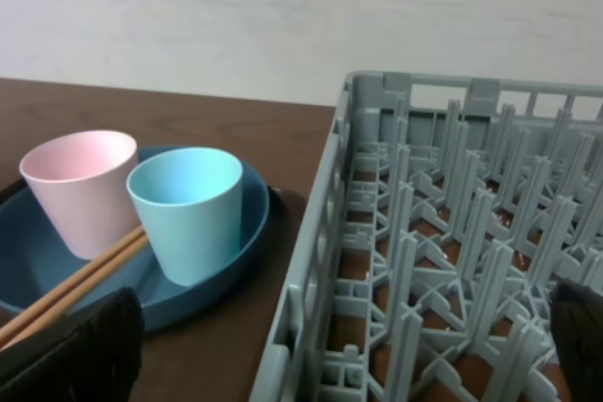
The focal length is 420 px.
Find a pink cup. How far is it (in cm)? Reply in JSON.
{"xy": [67, 169], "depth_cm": 31.9}
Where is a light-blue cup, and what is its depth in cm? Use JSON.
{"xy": [183, 184], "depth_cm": 31.4}
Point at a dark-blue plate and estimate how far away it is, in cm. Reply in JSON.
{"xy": [22, 260], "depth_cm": 30.4}
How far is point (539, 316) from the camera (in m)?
0.283
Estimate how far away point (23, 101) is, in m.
0.601
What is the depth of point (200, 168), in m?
0.312
